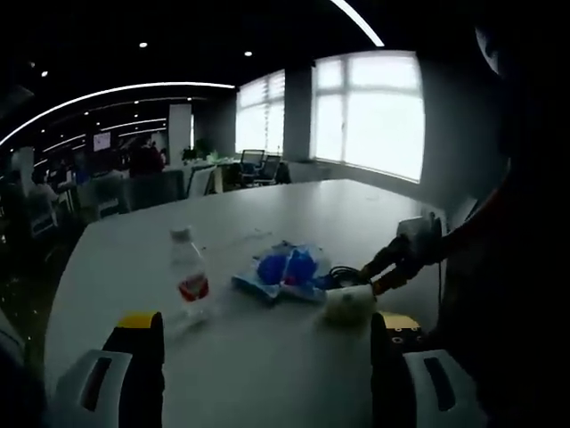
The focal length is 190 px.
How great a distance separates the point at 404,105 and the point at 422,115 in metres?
0.241

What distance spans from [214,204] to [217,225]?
233mm

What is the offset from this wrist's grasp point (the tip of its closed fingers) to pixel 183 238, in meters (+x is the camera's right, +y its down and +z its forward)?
(-0.135, -0.029, 0.122)

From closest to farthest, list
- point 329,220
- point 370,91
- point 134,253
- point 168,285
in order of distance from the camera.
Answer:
1. point 168,285
2. point 134,253
3. point 329,220
4. point 370,91

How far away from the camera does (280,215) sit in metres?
0.707

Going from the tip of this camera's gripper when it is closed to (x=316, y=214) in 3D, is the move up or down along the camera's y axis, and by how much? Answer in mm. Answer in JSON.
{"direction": "up", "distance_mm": 85}

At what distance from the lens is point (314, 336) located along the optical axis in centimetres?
26.9

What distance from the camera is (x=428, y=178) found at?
1.468m

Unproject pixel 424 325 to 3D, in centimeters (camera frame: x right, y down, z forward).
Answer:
(28.8, 20.1, 24.9)

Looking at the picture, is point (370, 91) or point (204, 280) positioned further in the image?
point (370, 91)

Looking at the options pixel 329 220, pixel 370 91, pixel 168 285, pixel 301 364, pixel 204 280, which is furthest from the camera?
pixel 370 91

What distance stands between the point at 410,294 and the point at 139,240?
0.820 metres

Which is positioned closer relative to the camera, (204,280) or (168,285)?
(204,280)

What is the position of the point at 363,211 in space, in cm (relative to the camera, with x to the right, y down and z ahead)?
(36.6, -5.0, 76.1)

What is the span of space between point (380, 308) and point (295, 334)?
177 mm

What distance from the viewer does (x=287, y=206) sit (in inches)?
31.58

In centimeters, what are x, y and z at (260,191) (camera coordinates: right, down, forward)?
(-10.3, -17.4, 101.6)

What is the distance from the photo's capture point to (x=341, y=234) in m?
0.578

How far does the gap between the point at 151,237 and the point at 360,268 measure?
65.7cm

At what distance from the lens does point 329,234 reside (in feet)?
1.896

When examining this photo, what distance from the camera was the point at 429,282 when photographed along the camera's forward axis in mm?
353

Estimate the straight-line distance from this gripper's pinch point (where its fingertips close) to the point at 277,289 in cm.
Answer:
25.3

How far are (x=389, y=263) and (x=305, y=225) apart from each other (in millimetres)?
346

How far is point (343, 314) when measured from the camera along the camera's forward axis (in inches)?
11.73

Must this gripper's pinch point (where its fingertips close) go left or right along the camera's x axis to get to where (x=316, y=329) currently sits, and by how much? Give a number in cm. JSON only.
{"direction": "right", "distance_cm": 6.6}

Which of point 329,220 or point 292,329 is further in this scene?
point 329,220

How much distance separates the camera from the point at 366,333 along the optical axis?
0.860 feet
